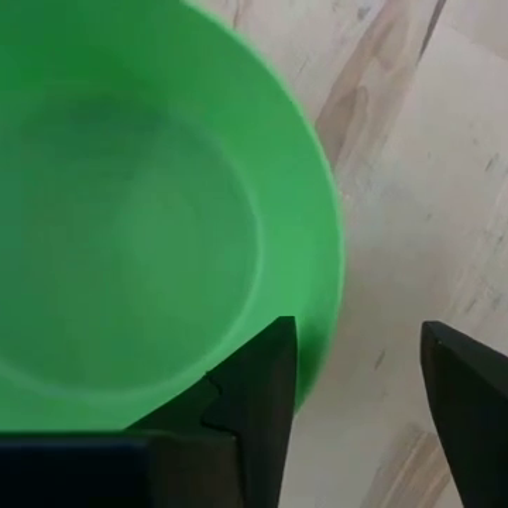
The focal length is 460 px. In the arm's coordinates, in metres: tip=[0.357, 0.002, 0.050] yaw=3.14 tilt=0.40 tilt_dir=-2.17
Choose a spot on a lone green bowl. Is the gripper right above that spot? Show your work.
Lone green bowl: pixel (75, 212)
Where the gripper would land: (323, 315)
Offset right in the picture: about -0.072 m
Offset up in the picture: about 0.032 m
Picture right, in the arm's axes = (cos(yaw), sin(yaw)) = (cos(3.14), sin(3.14)) = (-1.000, 0.002)
Picture up, in the arm's axes = (-sin(yaw), cos(yaw)) = (-0.002, -1.000)
Move = offset right * picture right + offset up * picture up = -0.072 * (-1.000, 0.002) + 0.032 * (-0.002, -1.000) = (0.072, -0.032) m
Goal = tip + move = (0.357, 0.002) + (0.072, -0.032) = (0.429, -0.030) m
Length of the move = sqrt(0.072^2 + (-0.032)^2) = 0.079 m
Lined up (within 0.02 m)? 0.079 >= 0.02, so no
